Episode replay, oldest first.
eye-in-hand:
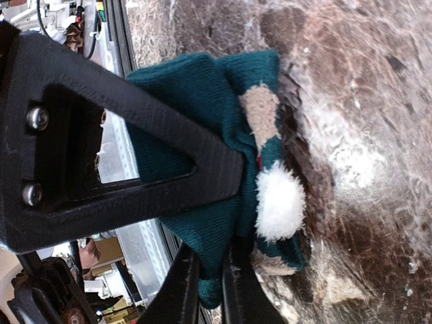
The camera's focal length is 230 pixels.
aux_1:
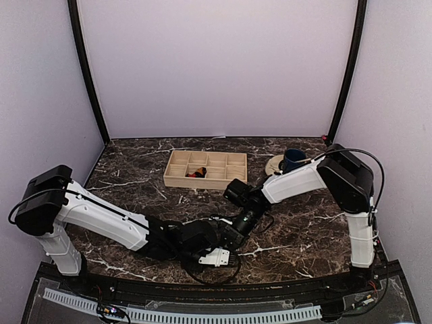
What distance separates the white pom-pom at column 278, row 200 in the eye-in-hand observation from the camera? 0.063 meters
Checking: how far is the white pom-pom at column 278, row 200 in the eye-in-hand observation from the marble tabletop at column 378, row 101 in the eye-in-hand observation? 0.038 meters
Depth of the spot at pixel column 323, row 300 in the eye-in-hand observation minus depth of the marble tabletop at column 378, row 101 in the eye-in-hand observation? 0.023 meters
